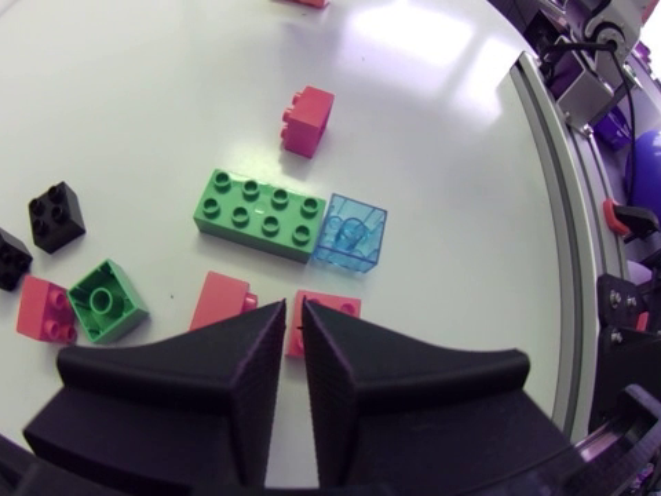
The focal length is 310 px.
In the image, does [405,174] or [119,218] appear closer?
[119,218]

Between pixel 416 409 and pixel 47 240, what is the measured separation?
19.4 centimetres

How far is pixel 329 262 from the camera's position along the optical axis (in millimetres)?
166

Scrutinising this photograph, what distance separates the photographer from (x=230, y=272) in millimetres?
160

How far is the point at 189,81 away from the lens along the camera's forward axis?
0.196 meters

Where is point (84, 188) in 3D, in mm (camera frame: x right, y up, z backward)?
(-157, 36, -153)

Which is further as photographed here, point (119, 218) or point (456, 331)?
point (456, 331)

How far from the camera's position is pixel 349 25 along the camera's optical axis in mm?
260

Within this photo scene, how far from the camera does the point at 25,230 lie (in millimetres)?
133

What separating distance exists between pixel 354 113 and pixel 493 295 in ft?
0.530

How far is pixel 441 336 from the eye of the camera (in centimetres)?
17.3

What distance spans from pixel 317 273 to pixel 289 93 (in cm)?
13.5

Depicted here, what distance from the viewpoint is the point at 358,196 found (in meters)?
0.192

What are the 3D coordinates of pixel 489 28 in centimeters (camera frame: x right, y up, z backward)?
(26.1, 32.5, -34.8)

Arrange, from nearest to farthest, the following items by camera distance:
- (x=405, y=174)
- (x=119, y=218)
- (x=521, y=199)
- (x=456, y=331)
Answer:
(x=119, y=218) < (x=456, y=331) < (x=405, y=174) < (x=521, y=199)

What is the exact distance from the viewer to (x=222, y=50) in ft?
0.702

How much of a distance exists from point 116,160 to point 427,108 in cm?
24.2

